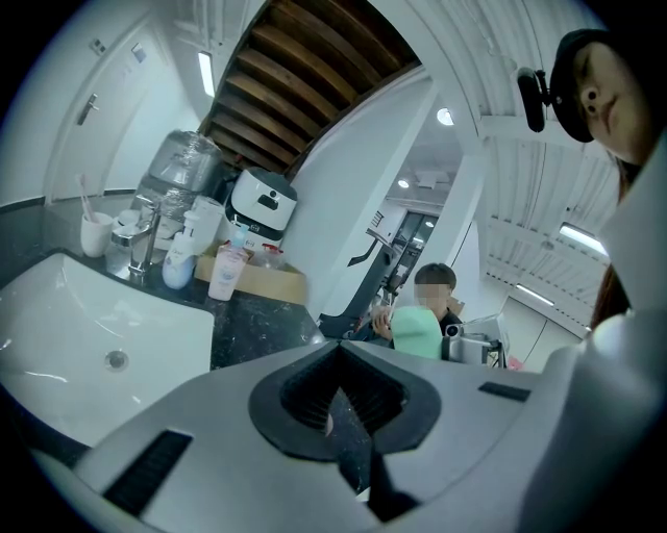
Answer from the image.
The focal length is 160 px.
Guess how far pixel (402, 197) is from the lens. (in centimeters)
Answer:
613
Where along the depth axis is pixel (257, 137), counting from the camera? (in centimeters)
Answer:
153
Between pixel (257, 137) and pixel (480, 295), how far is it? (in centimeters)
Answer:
736
